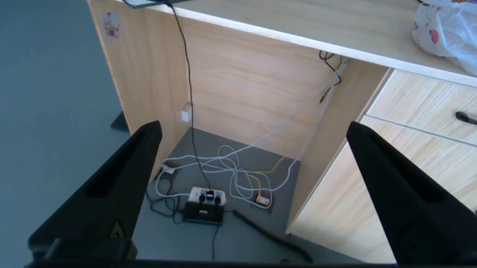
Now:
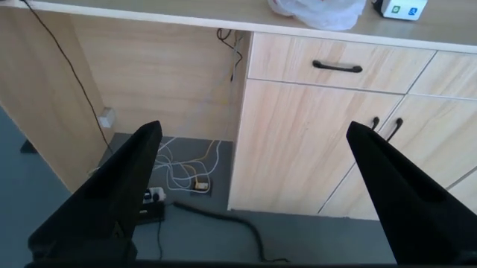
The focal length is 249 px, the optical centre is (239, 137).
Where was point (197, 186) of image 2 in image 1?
[258, 199]
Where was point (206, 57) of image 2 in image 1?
[302, 74]
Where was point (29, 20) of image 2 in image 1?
[154, 17]
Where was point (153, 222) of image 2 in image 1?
[211, 225]
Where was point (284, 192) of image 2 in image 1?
[356, 234]
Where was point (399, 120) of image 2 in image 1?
out of view
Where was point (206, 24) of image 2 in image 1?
[343, 53]
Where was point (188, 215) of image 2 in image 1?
[244, 227]
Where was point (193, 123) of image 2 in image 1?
[266, 135]
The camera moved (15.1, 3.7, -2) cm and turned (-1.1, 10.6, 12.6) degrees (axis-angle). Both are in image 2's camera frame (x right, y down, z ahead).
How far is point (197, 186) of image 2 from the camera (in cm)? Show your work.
Same point in image 1: (258, 199)
Lens distortion: small
Without the rotation = (258, 199) rotated by (1.1, -10.6, -12.6) degrees = (225, 193)
Shift in x = 225 − 197 = 28 px
Pixels from centre = 225 − 239 = -14 px
Depth = (focal length × move right − pixels from centre × move ahead) ÷ shift = (249 × 15.1 − (-14) × (-2)) ÷ 28 = (3759.9 − 28) ÷ 28 = 3731.9 ÷ 28 = 133.3 cm
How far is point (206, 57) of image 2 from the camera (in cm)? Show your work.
Same point in image 1: (302, 74)
Lens distortion: small
Without the rotation = (302, 74) rotated by (1.1, -10.6, -12.6) degrees = (240, 63)
Shift in x = 240 − 206 = 34 px
Pixels from centre = 240 − 239 = 1 px
Depth = (focal length × move right − pixels from centre × move ahead) ÷ shift = (249 × 15.1 − 1 × (-2)) ÷ 34 = (3759.9 − (-2)) ÷ 34 = 3761.9 ÷ 34 = 110.6 cm
